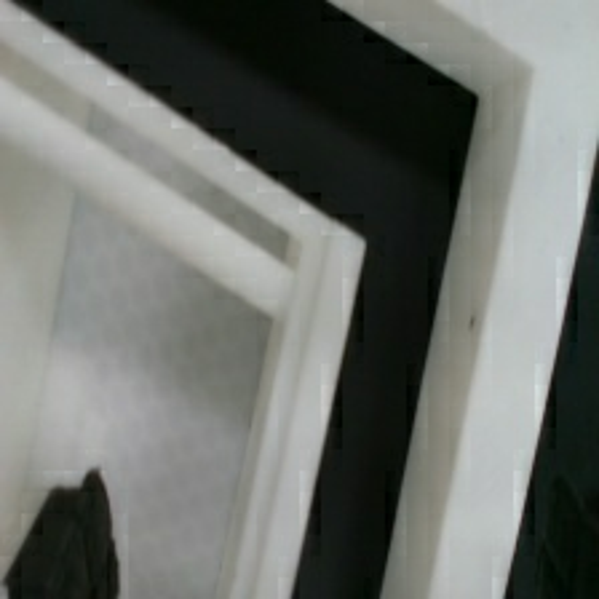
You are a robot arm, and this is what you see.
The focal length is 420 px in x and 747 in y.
A string stretched from the point at 546,140 to the black table at 402,322 would measure 5cm.
The camera sees the point at 378,209 at a depth of 13cm.
Checking the point at 276,292 against the black table at 402,322, the farther from the camera turns out to be the black table at 402,322.
The depth of the point at 560,359 exceeds that of the point at 525,105 by 3cm.
